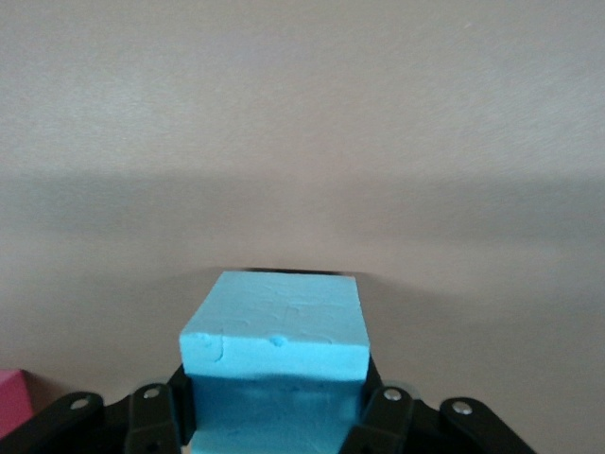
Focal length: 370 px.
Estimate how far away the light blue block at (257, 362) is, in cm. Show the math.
Actual size ~ 5.9 cm
Endpoints: (183, 362), (368, 362)
Size in pixels = 368 - 183 = 185 px
Distance from the camera = focal length * actual size / size in pixels = 370 * 5.9 / 185 = 11.8 cm
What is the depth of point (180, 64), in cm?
16.7
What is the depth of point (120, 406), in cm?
11.5
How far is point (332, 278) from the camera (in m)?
0.16
